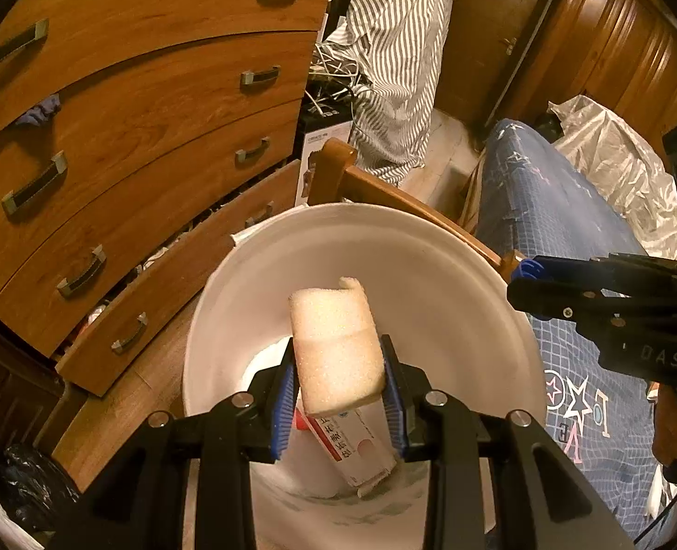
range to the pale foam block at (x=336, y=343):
11 centimeters
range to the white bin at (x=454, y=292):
23 centimeters
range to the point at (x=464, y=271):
22 centimeters
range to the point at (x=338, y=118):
75 centimeters
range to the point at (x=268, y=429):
7 centimeters
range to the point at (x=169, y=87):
29 centimeters
